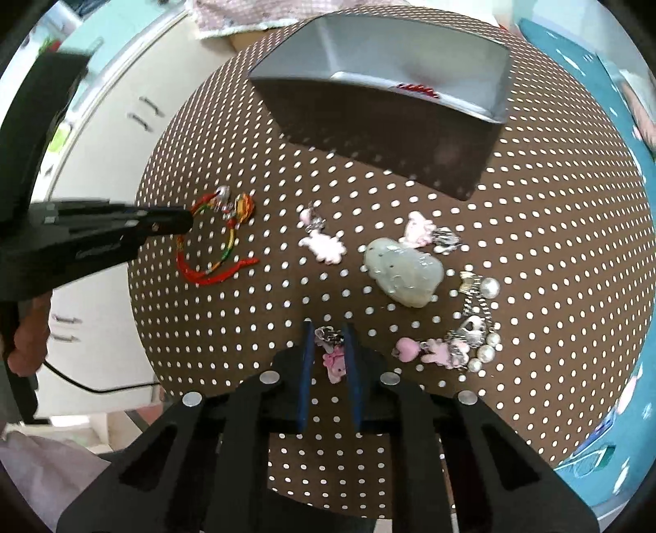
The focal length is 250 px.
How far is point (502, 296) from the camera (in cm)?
11.3
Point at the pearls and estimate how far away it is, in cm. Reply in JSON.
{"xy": [488, 287], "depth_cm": 11.6}
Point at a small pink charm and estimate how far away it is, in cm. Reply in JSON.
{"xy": [334, 361], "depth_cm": 12.7}
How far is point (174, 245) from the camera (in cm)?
17.8
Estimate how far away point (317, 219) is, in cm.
14.9
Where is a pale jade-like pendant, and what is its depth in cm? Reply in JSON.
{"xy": [404, 273], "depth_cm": 12.2}
